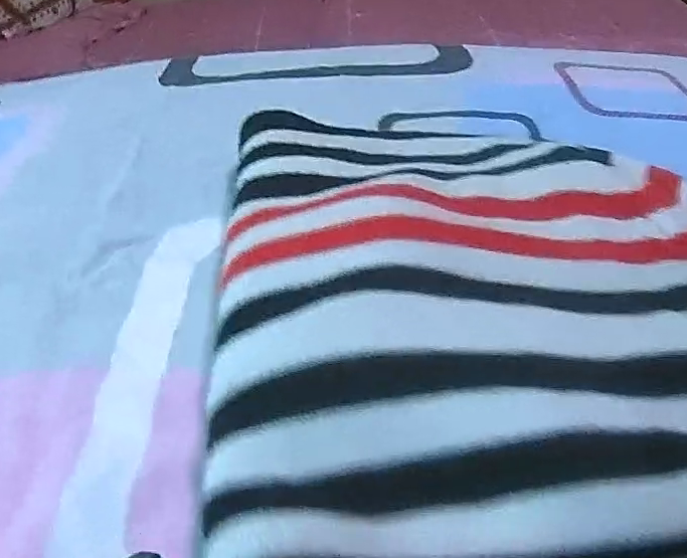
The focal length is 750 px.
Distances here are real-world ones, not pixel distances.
Q: need distance the spot at pixel (658, 330) to the spot at pixel (264, 496)
A: 14.1 cm
Q: The pink sheet near (338, 14) is how far from the camera?
A: 161.4 cm
Q: In this picture, how far from the camera is the folded striped sweater near (489, 343)?
A: 22.3 cm
Q: Could you figure out which of the spot at pixel (301, 381) and the spot at pixel (101, 380) is farther away?
A: the spot at pixel (101, 380)
Q: the spot at pixel (264, 496) further than 12 cm from cam
True or false?
A: true
Q: Does the spot at pixel (19, 519) appear closer to the camera than the spot at pixel (540, 77) in this picture? True or false?
A: true
